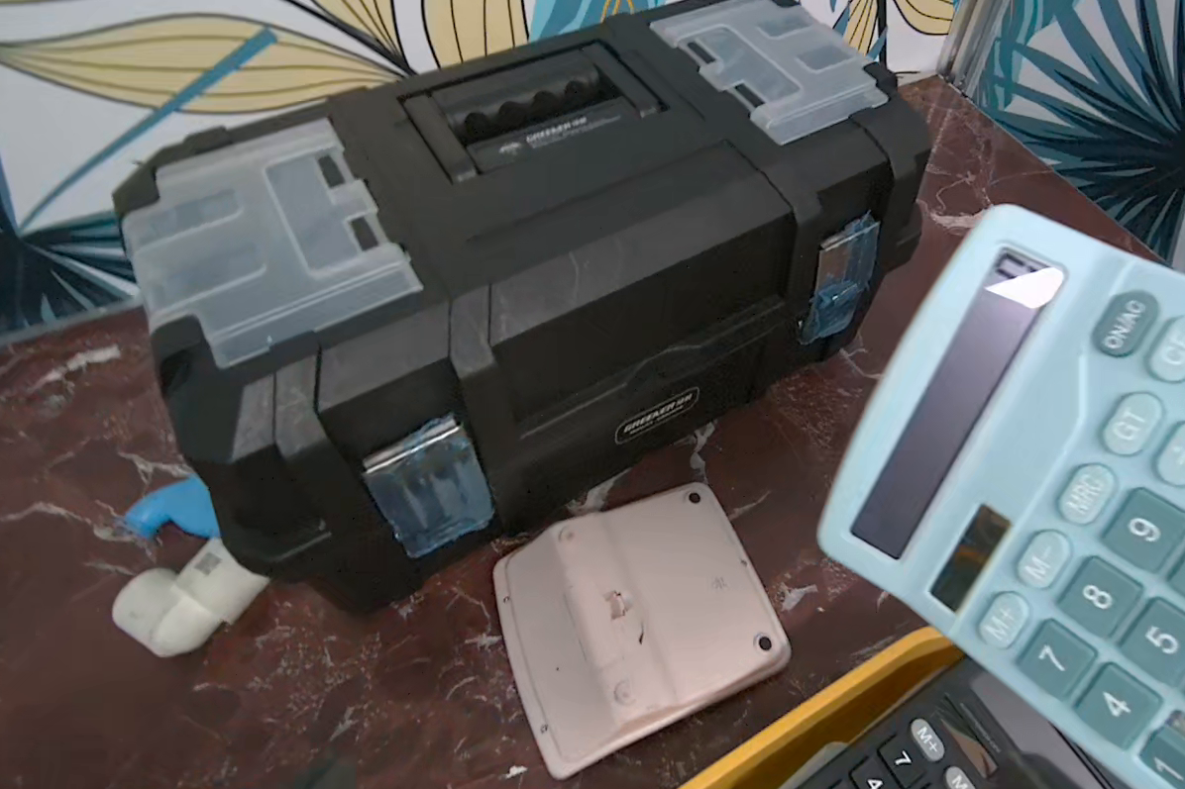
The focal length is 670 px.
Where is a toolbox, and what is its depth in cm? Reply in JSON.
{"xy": [472, 275], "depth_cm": 28.5}
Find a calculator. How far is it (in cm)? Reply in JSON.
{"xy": [1100, 490], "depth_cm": 18.6}
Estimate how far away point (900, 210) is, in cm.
39.1
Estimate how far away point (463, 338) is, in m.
0.278
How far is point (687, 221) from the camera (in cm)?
32.2
